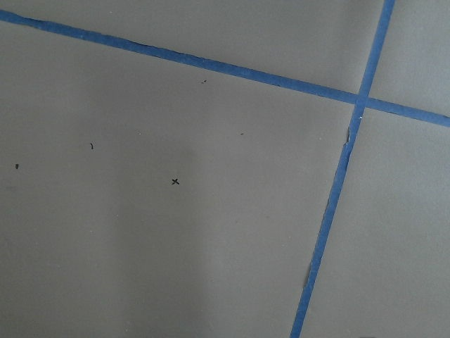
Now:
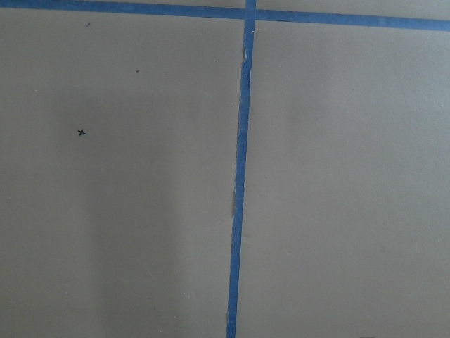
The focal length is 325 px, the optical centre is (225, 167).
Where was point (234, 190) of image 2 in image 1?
[310, 262]
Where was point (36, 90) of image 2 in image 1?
[140, 134]
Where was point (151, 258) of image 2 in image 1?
[216, 312]
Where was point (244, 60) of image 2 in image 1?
[346, 143]
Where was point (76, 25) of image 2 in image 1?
[192, 80]
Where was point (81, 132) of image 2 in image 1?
[175, 181]
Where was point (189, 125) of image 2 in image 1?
[280, 194]
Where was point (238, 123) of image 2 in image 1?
[328, 200]
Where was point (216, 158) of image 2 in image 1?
[300, 229]
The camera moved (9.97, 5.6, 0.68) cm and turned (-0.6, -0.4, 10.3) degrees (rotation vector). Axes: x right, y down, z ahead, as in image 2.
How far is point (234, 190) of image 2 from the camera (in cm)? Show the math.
Same point in image 1: (310, 262)
Lens distortion: small
Without the rotation = (310, 262) rotated by (0.6, 0.4, -10.3) degrees = (327, 242)
Parallax in x = 327 - 234 = 93 px
Pixels from centre = 327 - 225 = 102 px
Depth = (focal length * move right - pixels from centre * move ahead) / parallax = (325 * 9.97 - 102 * 0.68) / 93 = (3240.25 - 69.36) / 93 = 3170.89 / 93 = 34.1 cm
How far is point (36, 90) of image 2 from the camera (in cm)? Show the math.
Same point in image 1: (140, 134)
Lens distortion: small
Without the rotation = (140, 134) rotated by (0.6, 0.4, -10.3) degrees = (138, 146)
Parallax in x = 138 - 36 = 102 px
Pixels from centre = 138 - 225 = -87 px
Depth = (focal length * move right - pixels from centre * move ahead) / parallax = (325 * 9.97 - (-87) * 0.68) / 102 = (3240.25 - (-59.16)) / 102 = 3299.41 / 102 = 32.3 cm
